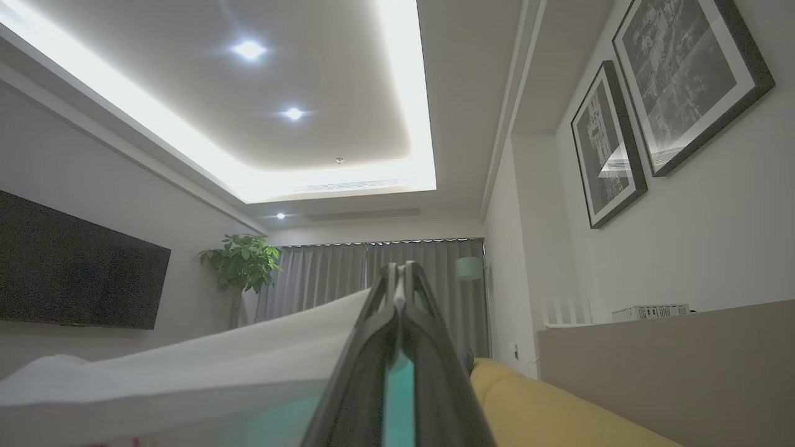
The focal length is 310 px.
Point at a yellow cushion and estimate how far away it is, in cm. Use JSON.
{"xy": [559, 403], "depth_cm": 79.2}
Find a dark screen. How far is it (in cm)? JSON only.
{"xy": [75, 274], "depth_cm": 200.2}
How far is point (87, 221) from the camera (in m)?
2.100
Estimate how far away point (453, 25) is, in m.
1.548
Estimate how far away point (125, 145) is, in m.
2.489
